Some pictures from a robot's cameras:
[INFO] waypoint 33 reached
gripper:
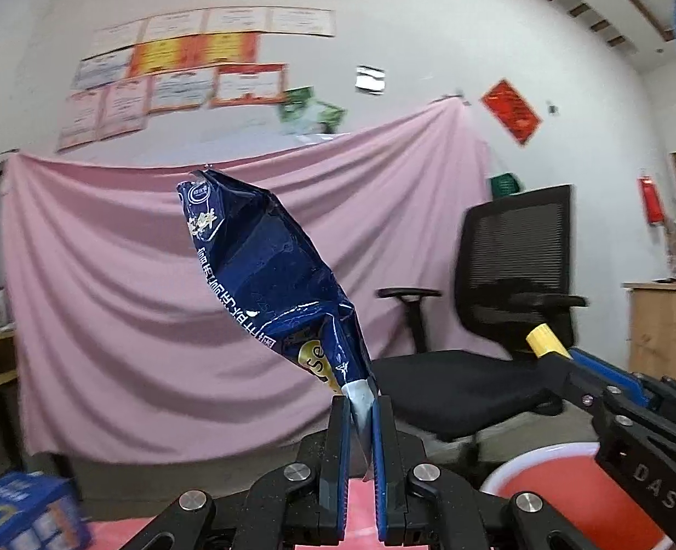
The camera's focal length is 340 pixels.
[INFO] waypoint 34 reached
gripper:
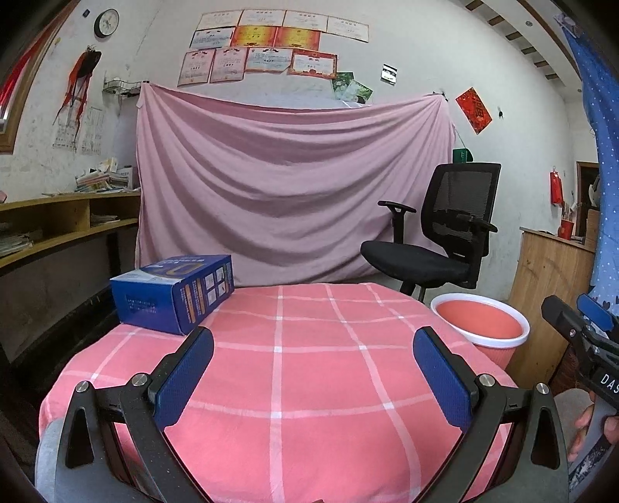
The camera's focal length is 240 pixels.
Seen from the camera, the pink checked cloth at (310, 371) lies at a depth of 0.24m.
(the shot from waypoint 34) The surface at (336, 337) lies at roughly 0.31m from the camera.
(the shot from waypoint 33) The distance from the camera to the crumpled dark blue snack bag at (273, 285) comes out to 0.12m.
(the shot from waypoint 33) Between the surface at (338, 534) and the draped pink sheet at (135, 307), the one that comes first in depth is the surface at (338, 534).
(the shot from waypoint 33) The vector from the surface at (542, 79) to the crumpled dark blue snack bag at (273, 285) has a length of 2.28m.
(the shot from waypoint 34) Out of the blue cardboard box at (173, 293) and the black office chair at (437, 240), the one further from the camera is the black office chair.
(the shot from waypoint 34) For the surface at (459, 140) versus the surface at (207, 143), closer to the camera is the surface at (207, 143).
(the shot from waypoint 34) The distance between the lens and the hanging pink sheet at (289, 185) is 1.14m.
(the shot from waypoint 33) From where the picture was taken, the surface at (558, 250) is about 0.71m away.
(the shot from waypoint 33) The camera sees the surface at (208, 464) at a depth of 0.99m.
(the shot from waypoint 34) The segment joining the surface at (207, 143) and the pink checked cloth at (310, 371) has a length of 1.17m.
